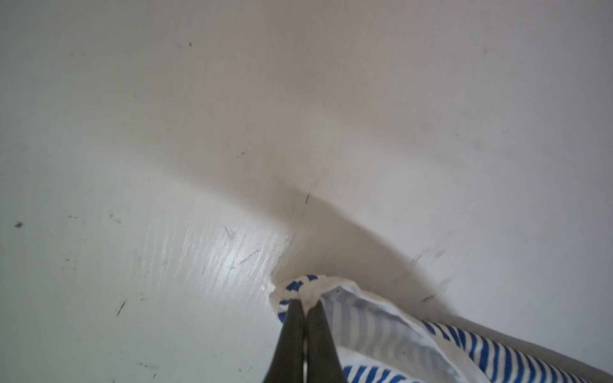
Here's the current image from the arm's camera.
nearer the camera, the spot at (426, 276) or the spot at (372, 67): spot at (372, 67)
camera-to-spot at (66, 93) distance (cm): 9.7
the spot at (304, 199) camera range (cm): 11.5
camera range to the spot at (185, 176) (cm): 11.0
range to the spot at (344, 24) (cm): 9.2
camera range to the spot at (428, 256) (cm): 12.7
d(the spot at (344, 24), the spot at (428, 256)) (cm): 12.3
